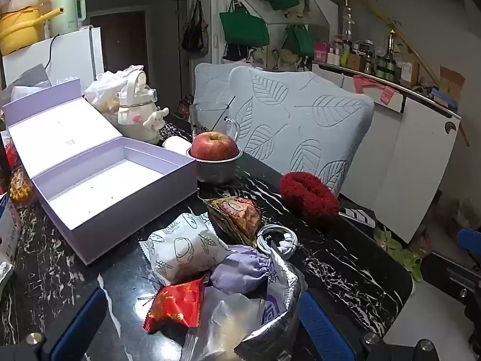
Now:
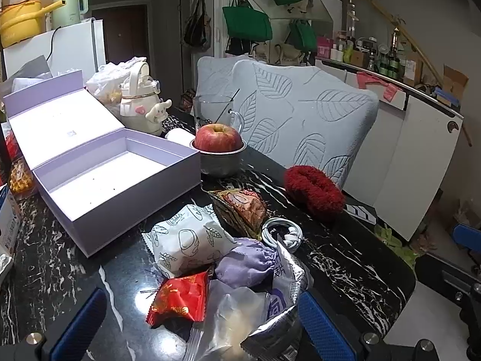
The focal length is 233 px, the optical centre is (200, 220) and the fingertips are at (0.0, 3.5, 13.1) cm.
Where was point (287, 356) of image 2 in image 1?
out of view
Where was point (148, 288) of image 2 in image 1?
[145, 295]
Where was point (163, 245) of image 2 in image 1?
[159, 253]
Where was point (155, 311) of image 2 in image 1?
[152, 317]
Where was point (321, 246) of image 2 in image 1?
[317, 251]
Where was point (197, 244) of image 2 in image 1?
[192, 252]
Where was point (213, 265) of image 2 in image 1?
[209, 272]
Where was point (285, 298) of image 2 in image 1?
[278, 304]
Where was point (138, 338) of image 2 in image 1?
[135, 343]
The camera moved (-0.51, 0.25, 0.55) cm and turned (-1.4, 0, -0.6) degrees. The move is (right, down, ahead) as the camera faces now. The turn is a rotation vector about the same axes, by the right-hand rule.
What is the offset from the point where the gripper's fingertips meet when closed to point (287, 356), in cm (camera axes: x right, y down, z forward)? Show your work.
In image 1: out of view, so can't triangulate
Depth ≈ 16.1 cm
Right of the camera ≈ 7.3 cm
Down from the camera ≈ 11.3 cm
From the fingertips = (right, down, depth) - fingertips = (7.3, 11.3, 16.1) - (0.0, 3.5, 13.1) = (7.3, 7.8, 3.0) cm
Between the fingers? no
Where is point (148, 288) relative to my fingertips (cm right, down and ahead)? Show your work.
In image 1: (145, 295)
Lens distortion: small
Without the rotation = (145, 295) rotated by (1.4, 0, 0.6) degrees = (145, 288)
Shift in x = 145 - 148 = -3 px, too small to triangulate
Depth ≈ 23.7 cm
Right of the camera ≈ -5.5 cm
Down from the camera ≈ 7.2 cm
From the fingertips = (right, down, depth) - fingertips = (-5.5, 7.2, 23.7) - (0.0, 3.5, 13.1) = (-5.5, 3.7, 10.6) cm
Between the fingers? no
